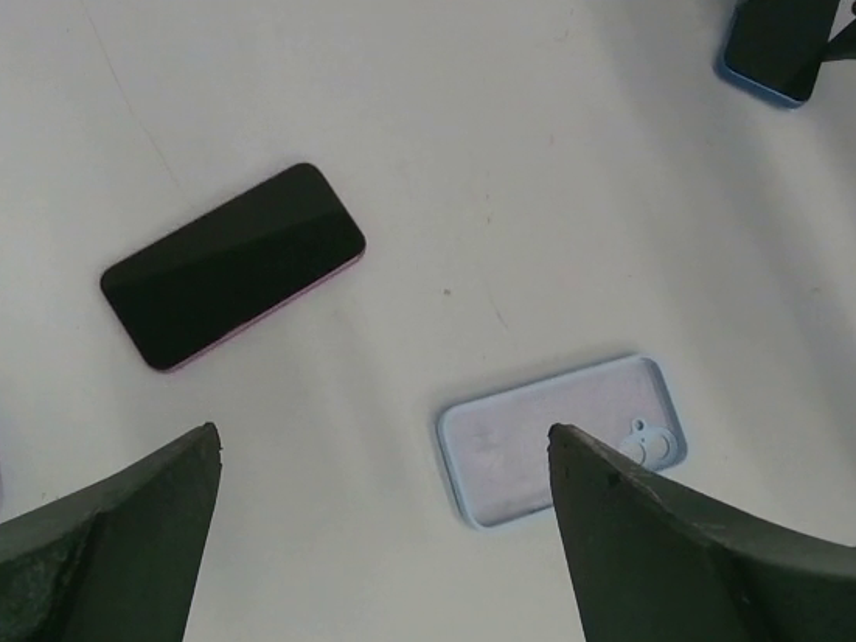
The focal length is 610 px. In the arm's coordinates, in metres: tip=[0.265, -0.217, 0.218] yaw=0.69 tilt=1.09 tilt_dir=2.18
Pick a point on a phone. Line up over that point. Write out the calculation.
Phone: at (199, 285)
Going straight down, the gripper lands at: (329, 470)
Offset right in the picture: about -0.078 m
Offset up in the picture: about 0.106 m
Picture right, in the arm's axes = (cos(yaw), sin(yaw)) = (cos(0.69), sin(0.69)) = (0.771, 0.637)
Picture up, in the arm's axes = (-sin(yaw), cos(yaw)) = (-0.637, 0.771)
Move = offset right * picture right + offset up * picture up = -0.078 * (0.771, 0.637) + 0.106 * (-0.637, 0.771) = (-0.128, 0.032) m
Goal = tip + move = (0.265, -0.217) + (-0.128, 0.032) = (0.137, -0.185) m
Length of the move = sqrt((-0.128)^2 + 0.032^2) = 0.132 m
Already lined up (within 0.02 m)? 0.132 >= 0.02, so no
